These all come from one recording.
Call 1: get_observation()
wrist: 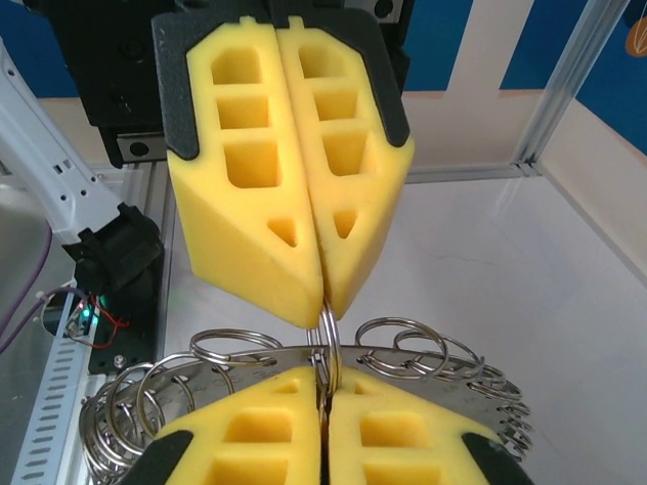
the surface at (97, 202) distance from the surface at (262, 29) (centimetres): 37.8
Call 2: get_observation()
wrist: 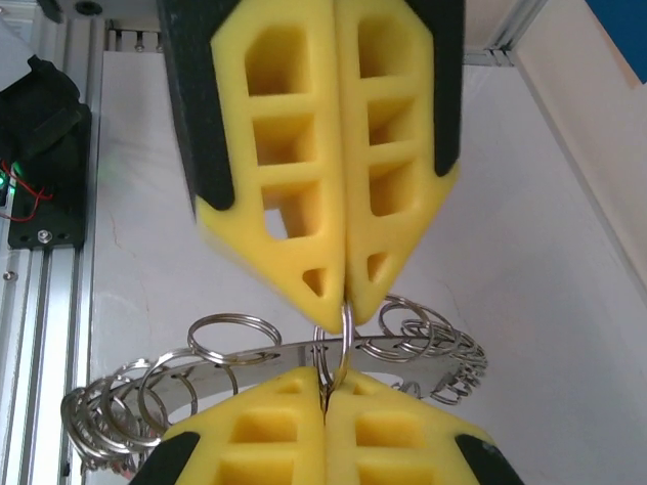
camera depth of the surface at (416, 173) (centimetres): 7.5
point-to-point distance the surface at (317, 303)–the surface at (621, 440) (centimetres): 56.7
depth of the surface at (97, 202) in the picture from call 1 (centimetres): 39.9
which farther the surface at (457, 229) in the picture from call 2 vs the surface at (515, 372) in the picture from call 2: surface at (457, 229) in the picture from call 2
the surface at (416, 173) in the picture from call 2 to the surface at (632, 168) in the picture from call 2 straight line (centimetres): 70.7
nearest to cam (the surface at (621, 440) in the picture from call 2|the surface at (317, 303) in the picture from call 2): surface at (317, 303) in the picture from call 2
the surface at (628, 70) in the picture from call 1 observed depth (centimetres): 66.0
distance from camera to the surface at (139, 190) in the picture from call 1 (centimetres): 66.6
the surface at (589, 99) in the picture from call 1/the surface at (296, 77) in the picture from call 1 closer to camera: surface at (296, 77) in the picture from call 1
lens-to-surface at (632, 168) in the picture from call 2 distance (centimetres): 60.9
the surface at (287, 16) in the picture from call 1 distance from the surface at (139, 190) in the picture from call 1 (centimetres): 64.9
